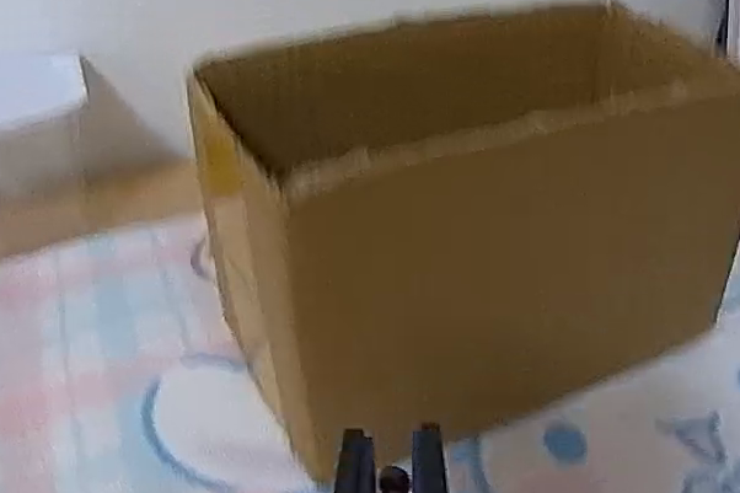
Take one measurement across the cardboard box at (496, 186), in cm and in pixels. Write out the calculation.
Actual size: about 14.7 cm
Edges: (464, 16), (538, 408)
Apparent size = sqrt((538 - 464)^2 + (408 - 16)^2) = 399 px
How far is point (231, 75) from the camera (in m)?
0.243
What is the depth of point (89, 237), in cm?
36.5
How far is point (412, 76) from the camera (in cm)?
27.5
